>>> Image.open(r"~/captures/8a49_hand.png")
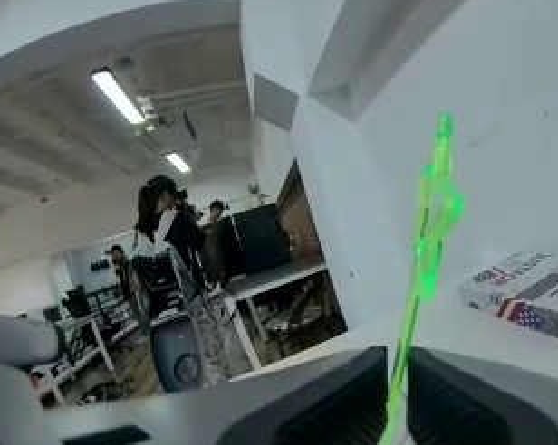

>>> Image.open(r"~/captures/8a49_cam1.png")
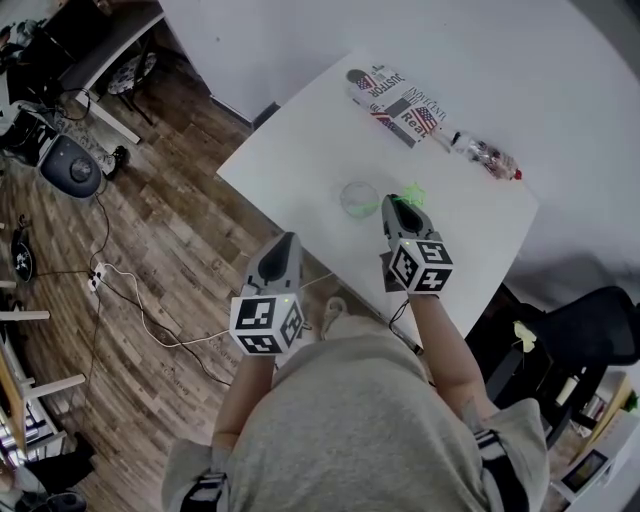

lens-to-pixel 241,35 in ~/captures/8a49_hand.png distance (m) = 1.329
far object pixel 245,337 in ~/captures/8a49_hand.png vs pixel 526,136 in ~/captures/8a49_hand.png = pixel 245,337 in ~/captures/8a49_hand.png
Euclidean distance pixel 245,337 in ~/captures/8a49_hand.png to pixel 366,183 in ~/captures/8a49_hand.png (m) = 1.223
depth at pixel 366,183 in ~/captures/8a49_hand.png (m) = 1.016
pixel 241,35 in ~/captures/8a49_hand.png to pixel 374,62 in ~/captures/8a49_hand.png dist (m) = 0.886
